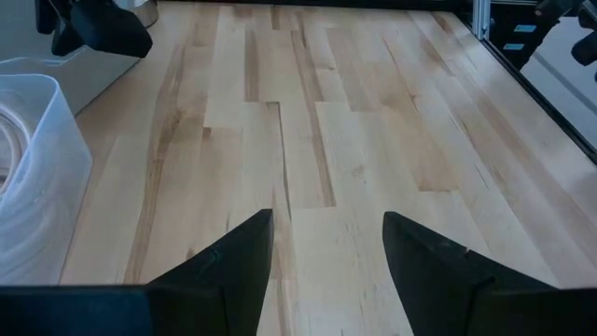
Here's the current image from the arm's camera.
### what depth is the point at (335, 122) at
around 0.361 m

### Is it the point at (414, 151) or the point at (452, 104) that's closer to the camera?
the point at (414, 151)

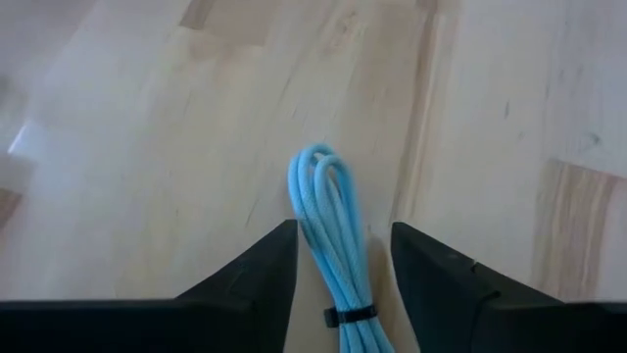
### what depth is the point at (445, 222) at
around 0.134 m

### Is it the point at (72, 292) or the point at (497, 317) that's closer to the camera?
the point at (497, 317)

